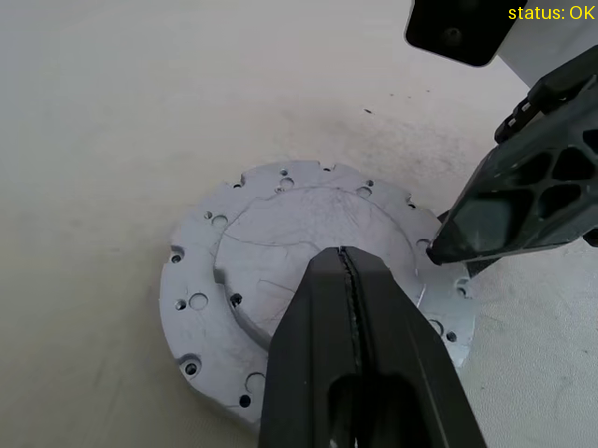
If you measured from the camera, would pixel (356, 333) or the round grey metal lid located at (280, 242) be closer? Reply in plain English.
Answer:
The closer one is pixel (356, 333).
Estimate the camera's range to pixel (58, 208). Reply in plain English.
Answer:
The camera is 14.8 cm from pixel (58, 208).
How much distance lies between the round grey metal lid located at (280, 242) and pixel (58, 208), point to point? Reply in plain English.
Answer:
Around 9.9 cm.
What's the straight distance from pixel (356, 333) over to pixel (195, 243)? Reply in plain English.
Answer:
~6.8 cm
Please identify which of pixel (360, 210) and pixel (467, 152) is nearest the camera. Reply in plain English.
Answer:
Should be pixel (360, 210).
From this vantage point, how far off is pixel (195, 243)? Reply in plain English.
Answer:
11.6 cm.
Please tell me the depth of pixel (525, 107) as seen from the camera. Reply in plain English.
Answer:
About 14.3 cm.
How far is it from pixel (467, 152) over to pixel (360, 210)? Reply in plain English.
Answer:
They're about 15.3 cm apart.
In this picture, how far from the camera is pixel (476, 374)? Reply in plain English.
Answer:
I'd estimate 14.0 cm.
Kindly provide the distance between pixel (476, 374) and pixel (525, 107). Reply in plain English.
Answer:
Around 10.5 cm.
